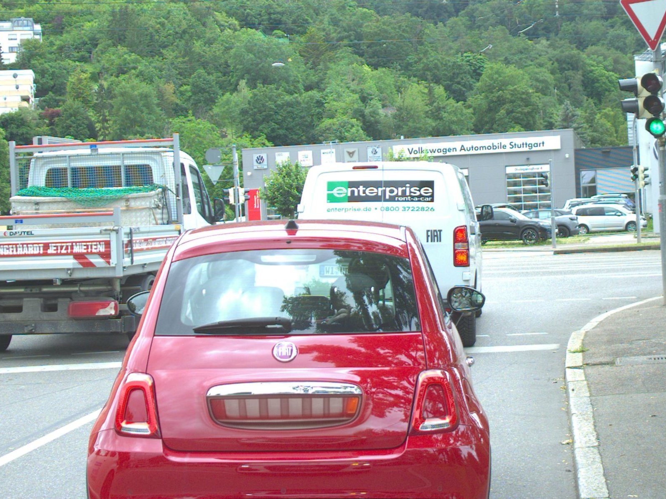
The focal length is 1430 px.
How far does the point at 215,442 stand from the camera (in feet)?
17.0

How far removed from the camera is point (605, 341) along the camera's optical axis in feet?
47.3

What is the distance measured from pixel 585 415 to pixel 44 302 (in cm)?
676

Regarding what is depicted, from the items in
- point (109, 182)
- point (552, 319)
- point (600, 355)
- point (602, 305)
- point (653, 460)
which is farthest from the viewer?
point (602, 305)

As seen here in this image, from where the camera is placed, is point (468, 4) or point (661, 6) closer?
point (661, 6)

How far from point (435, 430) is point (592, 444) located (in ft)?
12.5

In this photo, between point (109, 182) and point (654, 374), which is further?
point (109, 182)

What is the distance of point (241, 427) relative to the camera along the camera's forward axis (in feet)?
17.5

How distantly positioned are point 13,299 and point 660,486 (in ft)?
30.4

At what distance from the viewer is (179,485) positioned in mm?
5177

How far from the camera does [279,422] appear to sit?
521 cm

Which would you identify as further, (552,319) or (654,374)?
(552,319)

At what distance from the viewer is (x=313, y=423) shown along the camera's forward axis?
5.31 meters

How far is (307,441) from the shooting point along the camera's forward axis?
523 cm

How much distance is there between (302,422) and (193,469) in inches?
17.2

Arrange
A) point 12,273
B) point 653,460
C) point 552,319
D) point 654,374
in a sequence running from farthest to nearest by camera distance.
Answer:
point 552,319
point 12,273
point 654,374
point 653,460

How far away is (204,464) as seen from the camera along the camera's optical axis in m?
5.21

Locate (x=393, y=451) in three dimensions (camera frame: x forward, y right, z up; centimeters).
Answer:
(521, 22, -73)

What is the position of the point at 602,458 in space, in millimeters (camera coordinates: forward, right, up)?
(8428, 1592, -1224)

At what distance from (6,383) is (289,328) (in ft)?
24.8

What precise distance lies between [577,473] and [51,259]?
24.3 feet

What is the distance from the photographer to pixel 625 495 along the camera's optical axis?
7.28 meters

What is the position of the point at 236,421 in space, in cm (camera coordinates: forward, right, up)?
(521, -35, -63)
